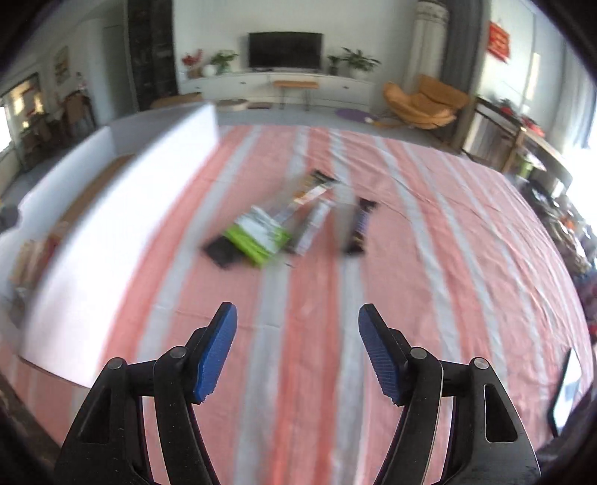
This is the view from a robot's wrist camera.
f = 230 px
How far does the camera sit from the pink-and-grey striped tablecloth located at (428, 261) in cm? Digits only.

25.0

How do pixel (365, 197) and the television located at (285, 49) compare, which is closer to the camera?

pixel (365, 197)

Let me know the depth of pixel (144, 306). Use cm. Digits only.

19.3

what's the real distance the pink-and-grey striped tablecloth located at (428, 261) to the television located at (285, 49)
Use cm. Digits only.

287.3

